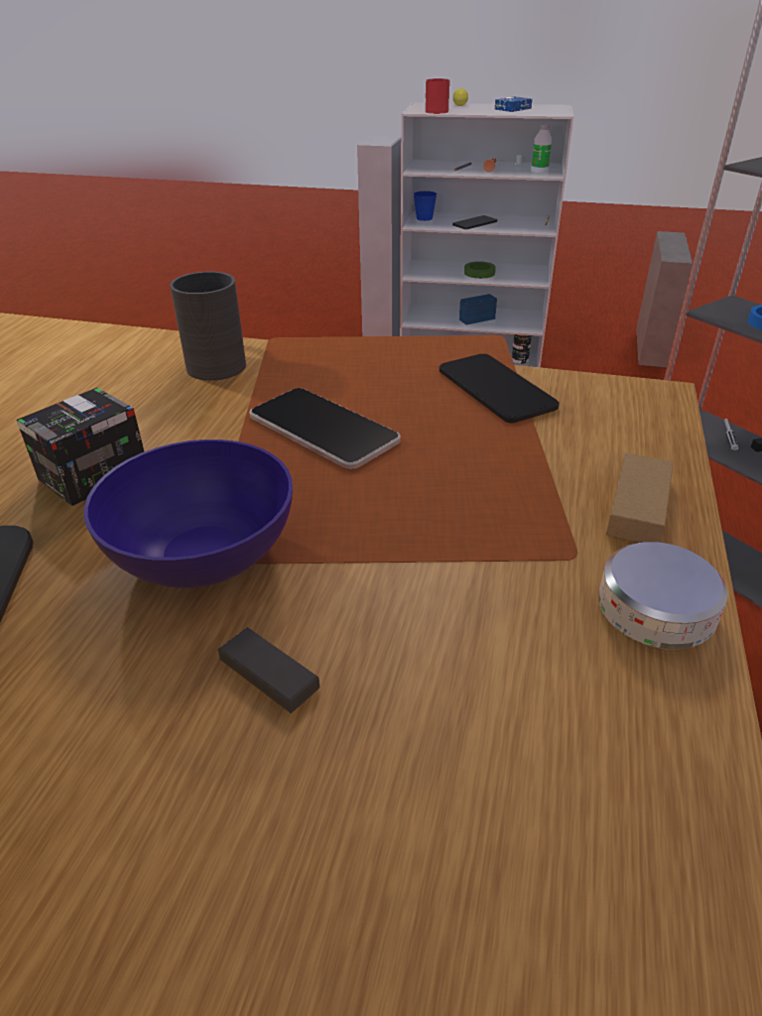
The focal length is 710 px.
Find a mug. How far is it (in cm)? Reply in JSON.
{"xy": [208, 324], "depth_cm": 80.6}
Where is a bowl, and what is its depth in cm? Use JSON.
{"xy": [190, 511], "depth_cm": 62.4}
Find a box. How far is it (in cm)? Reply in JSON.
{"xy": [79, 442], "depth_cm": 63.0}
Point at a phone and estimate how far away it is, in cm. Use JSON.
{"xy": [325, 428], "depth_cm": 73.9}
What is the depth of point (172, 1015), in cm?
33.3
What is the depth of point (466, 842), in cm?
39.7
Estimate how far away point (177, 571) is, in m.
0.50
